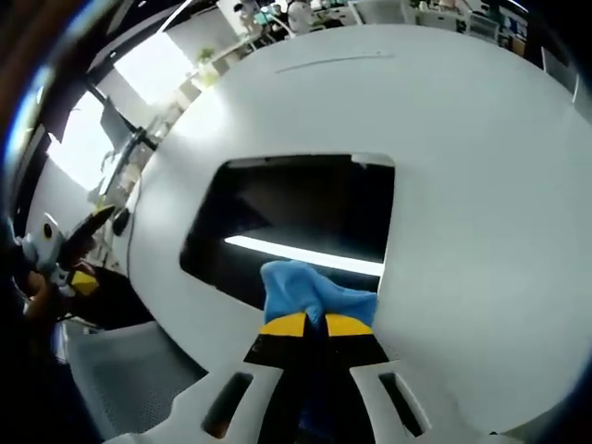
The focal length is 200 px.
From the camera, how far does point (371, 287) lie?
4.93 inches

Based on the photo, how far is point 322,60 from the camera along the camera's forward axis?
331mm

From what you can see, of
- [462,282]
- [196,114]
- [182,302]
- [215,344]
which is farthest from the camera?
[196,114]

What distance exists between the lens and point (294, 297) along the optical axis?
0.112m

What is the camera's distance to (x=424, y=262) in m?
0.123

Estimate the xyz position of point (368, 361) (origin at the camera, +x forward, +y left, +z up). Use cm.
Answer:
(6.1, -2.4, -5.3)

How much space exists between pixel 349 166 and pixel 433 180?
7.9cm

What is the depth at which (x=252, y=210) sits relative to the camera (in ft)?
0.631

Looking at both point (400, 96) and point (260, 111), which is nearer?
point (400, 96)

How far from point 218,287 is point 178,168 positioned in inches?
11.92

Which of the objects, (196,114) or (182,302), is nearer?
(182,302)

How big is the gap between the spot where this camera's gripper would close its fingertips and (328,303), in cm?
2.2

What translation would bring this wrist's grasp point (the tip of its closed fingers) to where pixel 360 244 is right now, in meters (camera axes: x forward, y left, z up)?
(0.012, -0.028, 0.042)

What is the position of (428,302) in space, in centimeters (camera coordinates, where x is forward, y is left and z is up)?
(11.0, -8.5, -5.3)

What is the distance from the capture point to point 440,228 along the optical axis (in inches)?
4.98

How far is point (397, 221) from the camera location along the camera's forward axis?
0.462 ft

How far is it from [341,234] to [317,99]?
8.79 inches

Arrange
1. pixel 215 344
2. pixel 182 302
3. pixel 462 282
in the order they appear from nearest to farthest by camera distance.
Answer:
pixel 462 282 < pixel 215 344 < pixel 182 302

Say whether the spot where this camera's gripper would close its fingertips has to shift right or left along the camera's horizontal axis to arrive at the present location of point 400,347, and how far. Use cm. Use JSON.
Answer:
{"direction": "right", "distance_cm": 5.3}

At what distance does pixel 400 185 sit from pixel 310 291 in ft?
0.377

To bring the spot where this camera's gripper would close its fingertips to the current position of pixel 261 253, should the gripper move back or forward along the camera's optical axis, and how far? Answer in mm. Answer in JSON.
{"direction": "forward", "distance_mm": 40}

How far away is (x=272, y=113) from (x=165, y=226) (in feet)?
0.840

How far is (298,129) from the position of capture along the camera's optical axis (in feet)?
0.756

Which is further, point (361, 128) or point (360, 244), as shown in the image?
point (361, 128)

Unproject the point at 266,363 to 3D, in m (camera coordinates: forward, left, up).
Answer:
(0.060, 0.015, -0.052)

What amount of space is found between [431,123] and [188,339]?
370 millimetres

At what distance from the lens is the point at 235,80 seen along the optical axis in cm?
49.5
